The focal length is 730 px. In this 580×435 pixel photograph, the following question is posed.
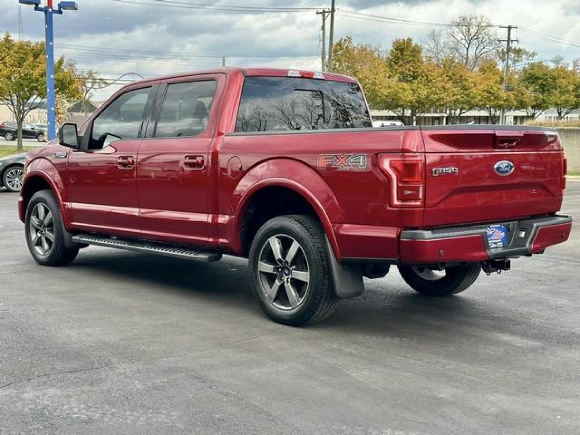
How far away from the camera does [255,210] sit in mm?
6008

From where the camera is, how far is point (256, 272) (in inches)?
227

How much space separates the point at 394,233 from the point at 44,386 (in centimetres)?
239

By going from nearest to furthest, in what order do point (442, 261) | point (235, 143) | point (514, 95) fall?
point (442, 261)
point (235, 143)
point (514, 95)

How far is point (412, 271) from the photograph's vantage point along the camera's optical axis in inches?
268

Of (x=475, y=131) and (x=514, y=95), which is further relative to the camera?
(x=514, y=95)

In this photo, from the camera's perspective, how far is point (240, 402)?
396 cm

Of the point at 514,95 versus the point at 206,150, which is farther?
the point at 514,95

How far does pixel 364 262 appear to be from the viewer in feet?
16.8

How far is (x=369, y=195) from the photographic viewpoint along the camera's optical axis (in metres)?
4.94

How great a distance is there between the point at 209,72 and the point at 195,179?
1.01m

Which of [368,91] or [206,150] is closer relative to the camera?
[206,150]

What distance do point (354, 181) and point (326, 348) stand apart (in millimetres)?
1173

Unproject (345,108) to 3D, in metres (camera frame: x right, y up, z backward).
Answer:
(0.53, 1.04, -6.91)

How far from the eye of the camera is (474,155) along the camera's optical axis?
5.02m

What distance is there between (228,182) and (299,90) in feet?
4.00

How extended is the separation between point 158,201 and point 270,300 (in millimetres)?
1571

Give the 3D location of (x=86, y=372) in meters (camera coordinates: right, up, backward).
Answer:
(-1.24, -0.95, -4.44)

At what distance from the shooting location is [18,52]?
113 ft

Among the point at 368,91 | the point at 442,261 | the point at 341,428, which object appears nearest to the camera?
the point at 341,428

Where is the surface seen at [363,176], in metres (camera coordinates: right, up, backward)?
(0.50, 0.28, -4.95)

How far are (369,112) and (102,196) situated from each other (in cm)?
281

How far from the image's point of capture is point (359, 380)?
4379mm
